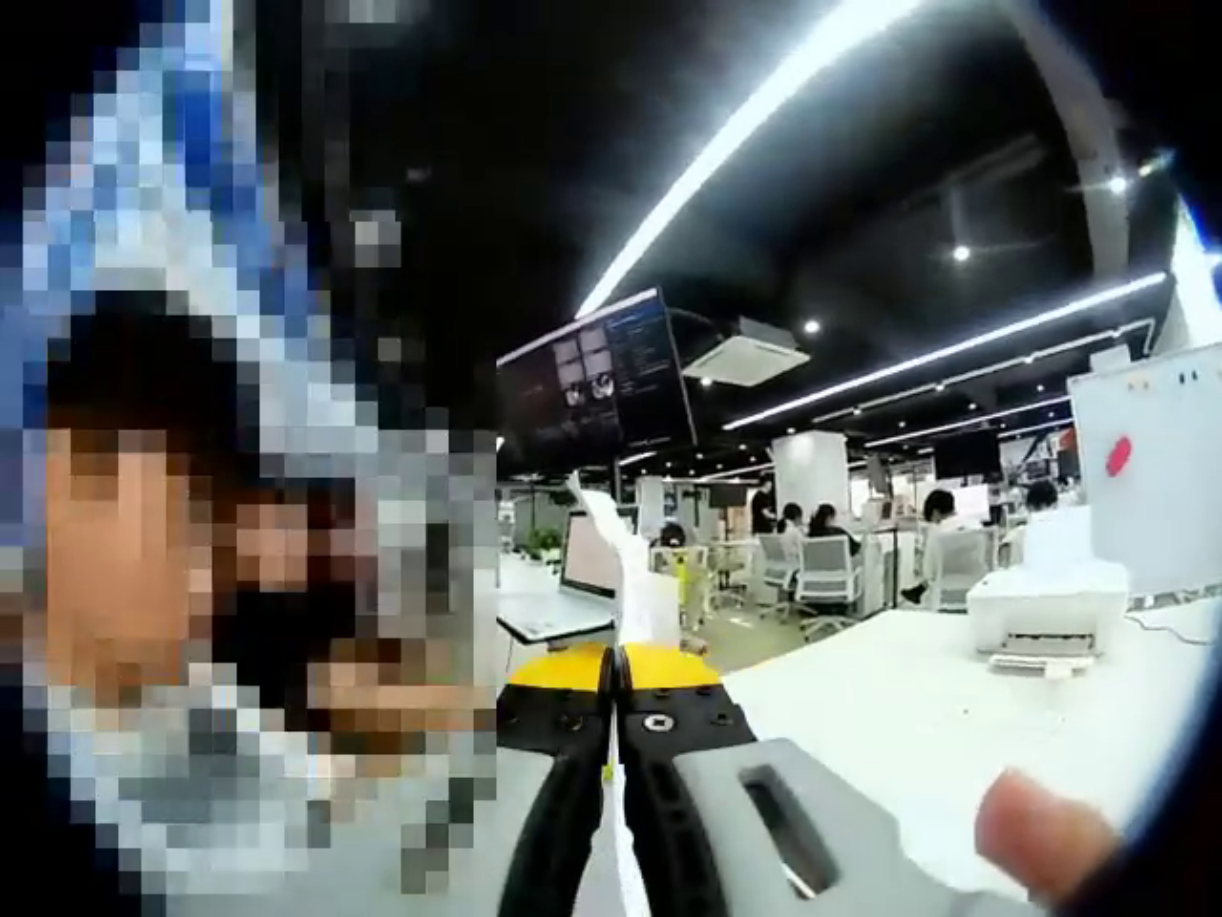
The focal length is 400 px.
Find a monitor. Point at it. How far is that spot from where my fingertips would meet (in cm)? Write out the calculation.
Where the fingertips would meet: at (646, 627), depth ≈ 12.8 cm
Monitor: at (592, 392), depth ≈ 94.9 cm
Ahead = object depth - fingertip depth = 94.9 - 12.8 = 82.1 cm
Right of the fingertips ≈ -5.9 cm
Down from the fingertips ≈ -22.4 cm
Distance = √(ahead² + right² + down²) = √(82.1² + (-5.9)² + (-22.4)²) = 85.3 cm
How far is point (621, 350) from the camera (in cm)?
88.4
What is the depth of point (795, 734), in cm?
46.6
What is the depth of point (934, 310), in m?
2.69
